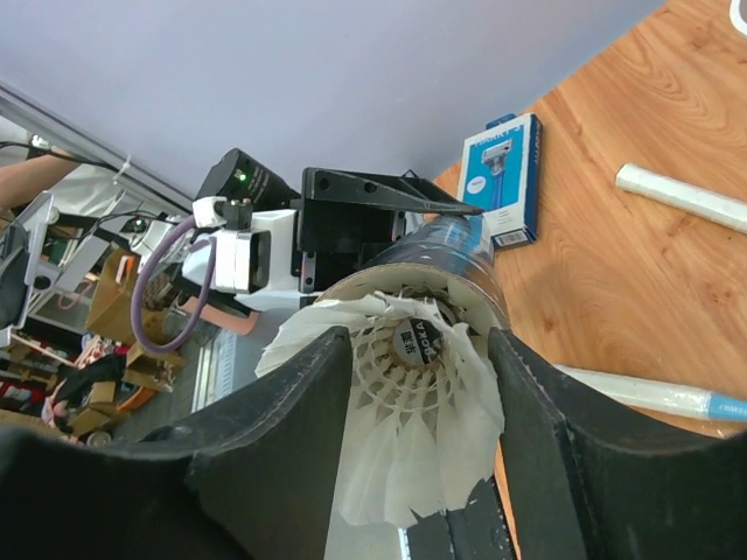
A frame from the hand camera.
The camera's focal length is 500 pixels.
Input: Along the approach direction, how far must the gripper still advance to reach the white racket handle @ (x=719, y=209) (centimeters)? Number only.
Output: 26.9
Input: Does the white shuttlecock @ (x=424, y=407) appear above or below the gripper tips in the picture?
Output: below
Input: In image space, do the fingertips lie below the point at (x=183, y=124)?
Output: yes
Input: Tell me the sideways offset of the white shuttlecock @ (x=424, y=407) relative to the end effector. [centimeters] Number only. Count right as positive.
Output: +0.5
